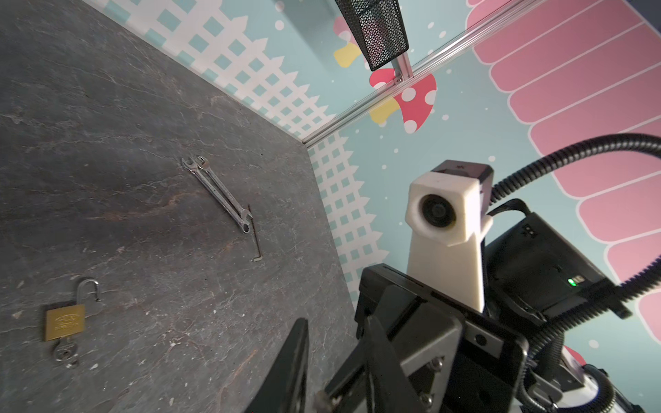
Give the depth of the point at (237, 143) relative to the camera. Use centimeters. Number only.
54.4

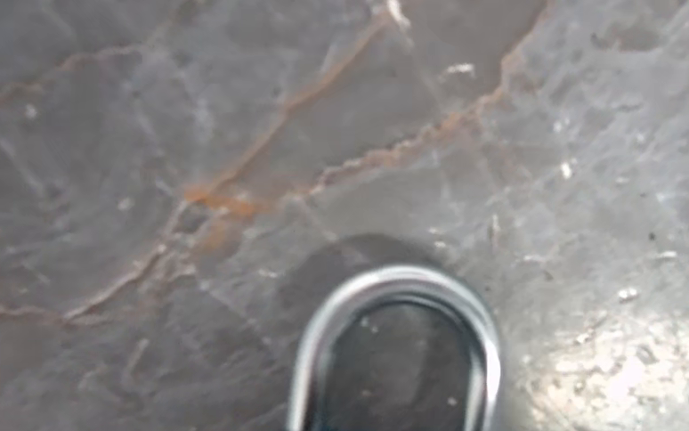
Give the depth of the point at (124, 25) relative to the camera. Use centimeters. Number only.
9.2

